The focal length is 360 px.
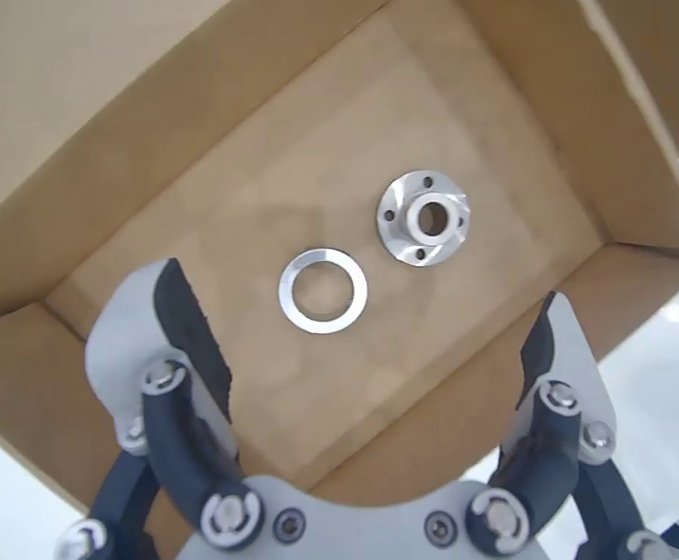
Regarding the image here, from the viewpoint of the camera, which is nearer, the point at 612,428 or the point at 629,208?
the point at 612,428

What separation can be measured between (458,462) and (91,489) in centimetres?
17.9

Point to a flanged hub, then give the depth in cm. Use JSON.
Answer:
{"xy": [425, 220], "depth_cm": 20.4}

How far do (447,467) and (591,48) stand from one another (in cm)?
21.6

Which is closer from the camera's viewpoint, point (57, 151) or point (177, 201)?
point (57, 151)

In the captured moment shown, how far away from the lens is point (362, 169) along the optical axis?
0.681 feet

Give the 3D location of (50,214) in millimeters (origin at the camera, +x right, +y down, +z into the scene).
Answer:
(-130, -29, 162)

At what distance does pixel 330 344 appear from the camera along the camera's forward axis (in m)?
0.223

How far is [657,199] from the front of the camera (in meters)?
0.168

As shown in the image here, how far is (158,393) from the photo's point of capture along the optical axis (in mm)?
75

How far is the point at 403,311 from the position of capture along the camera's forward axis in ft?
0.730

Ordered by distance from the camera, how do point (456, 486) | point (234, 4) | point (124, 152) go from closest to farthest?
1. point (456, 486)
2. point (234, 4)
3. point (124, 152)

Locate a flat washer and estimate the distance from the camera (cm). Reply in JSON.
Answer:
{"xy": [322, 291], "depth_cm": 21.7}

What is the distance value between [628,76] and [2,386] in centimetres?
31.5

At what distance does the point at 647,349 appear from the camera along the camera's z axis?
0.794ft

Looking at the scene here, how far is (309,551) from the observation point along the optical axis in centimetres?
5.6

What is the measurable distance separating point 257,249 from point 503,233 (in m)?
0.152

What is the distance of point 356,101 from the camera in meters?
0.201

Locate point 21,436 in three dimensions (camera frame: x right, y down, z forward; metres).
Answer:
(-0.142, 0.069, 0.157)
